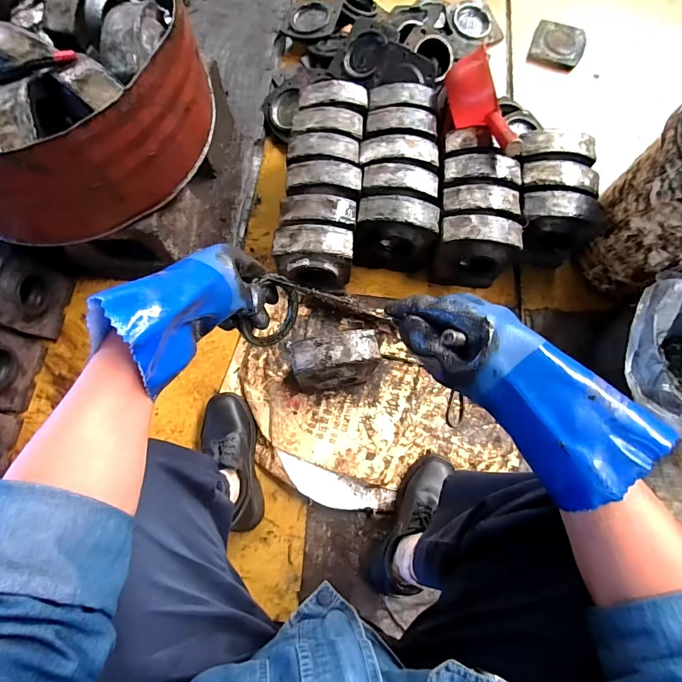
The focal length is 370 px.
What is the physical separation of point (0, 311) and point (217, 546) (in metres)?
0.645

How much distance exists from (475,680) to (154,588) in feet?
0.840

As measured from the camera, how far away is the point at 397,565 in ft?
2.044

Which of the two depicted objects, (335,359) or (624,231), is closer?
(335,359)

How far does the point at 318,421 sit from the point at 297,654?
505mm

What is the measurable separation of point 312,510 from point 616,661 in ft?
1.770

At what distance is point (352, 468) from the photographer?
0.735 meters

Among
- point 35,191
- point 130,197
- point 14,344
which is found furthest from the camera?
point 14,344

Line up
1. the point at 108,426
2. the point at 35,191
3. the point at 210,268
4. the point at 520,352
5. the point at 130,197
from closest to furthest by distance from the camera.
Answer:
the point at 108,426
the point at 520,352
the point at 210,268
the point at 35,191
the point at 130,197

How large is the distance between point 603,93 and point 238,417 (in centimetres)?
123.8

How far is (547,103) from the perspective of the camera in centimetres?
101.8

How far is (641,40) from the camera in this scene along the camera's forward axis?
1.057 metres

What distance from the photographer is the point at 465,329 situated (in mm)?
310

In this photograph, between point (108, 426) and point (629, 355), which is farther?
point (629, 355)

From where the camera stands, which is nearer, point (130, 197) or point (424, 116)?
point (130, 197)

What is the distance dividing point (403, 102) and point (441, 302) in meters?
0.691

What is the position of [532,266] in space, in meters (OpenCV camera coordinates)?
(0.431, -0.168, 0.855)

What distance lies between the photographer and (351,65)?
910mm

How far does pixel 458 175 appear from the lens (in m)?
0.771

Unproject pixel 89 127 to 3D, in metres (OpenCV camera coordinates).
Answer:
(-0.347, -0.294, 0.513)

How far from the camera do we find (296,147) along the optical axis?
0.780m

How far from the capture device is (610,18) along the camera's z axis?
3.511 feet

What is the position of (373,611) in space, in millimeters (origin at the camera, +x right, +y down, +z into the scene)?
(60, 496, 678)
